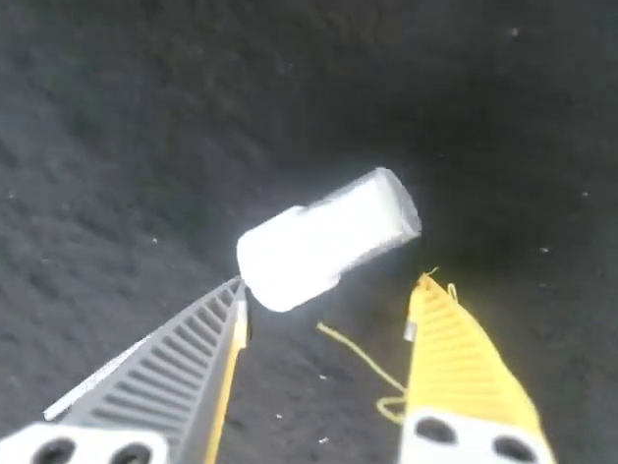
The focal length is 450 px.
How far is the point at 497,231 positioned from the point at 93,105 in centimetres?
12.0

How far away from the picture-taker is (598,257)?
0.441 ft

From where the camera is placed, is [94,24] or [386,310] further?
[386,310]

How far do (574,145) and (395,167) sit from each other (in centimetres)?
4.8

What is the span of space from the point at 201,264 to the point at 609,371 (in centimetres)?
13.5

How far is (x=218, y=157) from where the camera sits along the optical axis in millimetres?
123

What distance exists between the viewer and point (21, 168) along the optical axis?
12.4 centimetres

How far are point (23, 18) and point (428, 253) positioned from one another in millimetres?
126

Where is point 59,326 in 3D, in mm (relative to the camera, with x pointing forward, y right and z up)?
(142, -80, -31)

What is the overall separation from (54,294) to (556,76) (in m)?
0.157

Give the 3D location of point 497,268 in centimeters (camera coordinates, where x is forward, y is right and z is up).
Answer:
(13.7, 5.7, -1.1)

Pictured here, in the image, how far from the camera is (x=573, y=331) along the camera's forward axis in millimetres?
144

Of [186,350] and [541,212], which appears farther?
[541,212]

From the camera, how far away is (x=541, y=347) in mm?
146

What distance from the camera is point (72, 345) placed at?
14.5 cm

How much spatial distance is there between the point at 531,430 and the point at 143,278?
107 mm

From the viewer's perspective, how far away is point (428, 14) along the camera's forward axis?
11.3 centimetres

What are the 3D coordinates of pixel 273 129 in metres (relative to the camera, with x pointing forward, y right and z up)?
(0.123, -0.010, 0.028)

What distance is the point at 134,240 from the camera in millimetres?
135

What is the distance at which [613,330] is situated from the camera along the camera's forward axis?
14.2cm
